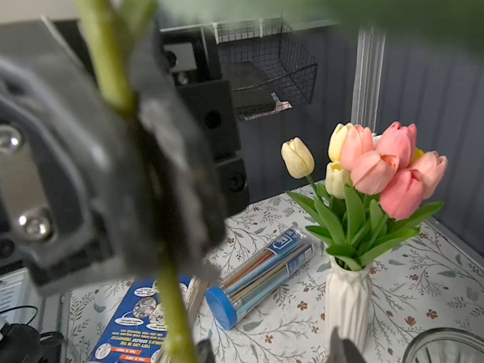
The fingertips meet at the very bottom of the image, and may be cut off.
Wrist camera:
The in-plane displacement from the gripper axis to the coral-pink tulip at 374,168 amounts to 8.2cm right and 4.4cm down.
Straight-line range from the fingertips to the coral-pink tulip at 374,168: 22.2cm.
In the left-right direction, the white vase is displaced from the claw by 8.3cm right.
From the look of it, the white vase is 41.3cm from the camera.
